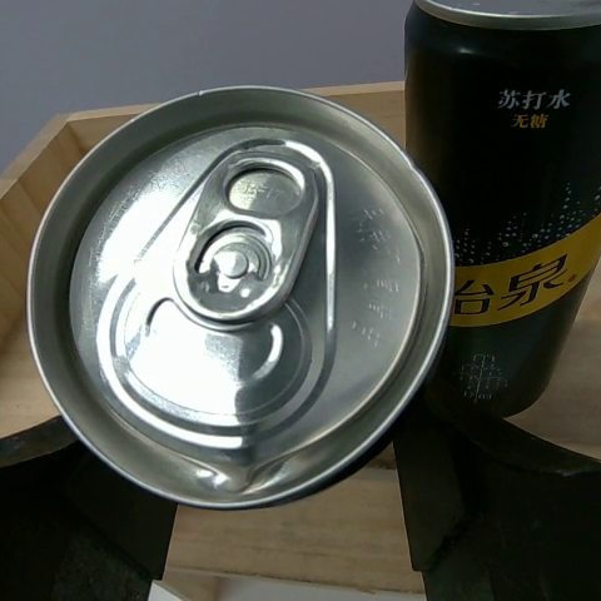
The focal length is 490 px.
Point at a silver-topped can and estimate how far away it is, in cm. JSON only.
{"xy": [242, 266], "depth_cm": 8.4}
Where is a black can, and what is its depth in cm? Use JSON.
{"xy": [534, 97], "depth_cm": 9.5}
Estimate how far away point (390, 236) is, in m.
0.090
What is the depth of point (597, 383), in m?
0.192
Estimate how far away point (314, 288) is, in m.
0.086
